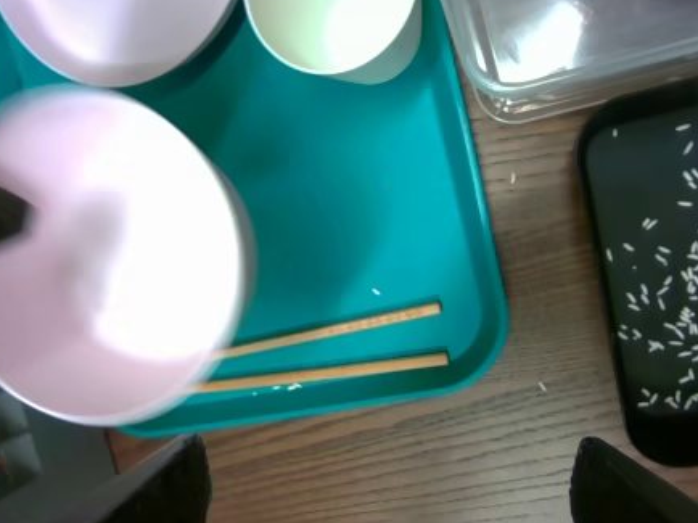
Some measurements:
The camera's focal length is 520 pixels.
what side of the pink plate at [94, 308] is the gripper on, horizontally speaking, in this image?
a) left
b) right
b
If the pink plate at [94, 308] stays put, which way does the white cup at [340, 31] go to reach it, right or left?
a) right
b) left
b
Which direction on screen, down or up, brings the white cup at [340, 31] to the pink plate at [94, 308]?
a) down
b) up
a
